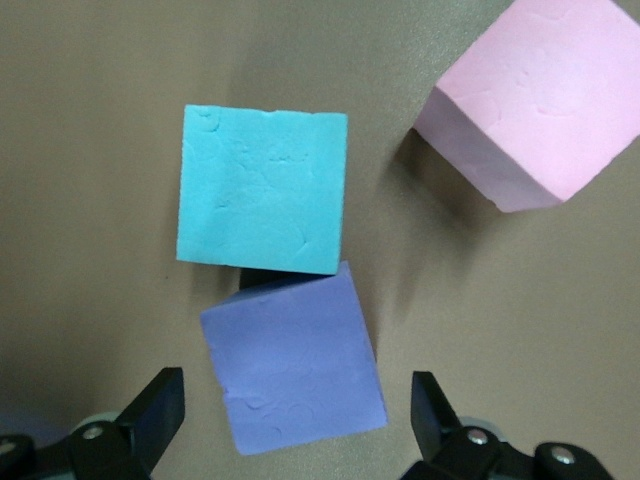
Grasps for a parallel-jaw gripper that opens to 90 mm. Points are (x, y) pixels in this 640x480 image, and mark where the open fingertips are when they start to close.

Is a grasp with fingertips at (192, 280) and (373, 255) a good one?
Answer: Yes

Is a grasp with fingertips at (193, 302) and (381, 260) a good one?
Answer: Yes

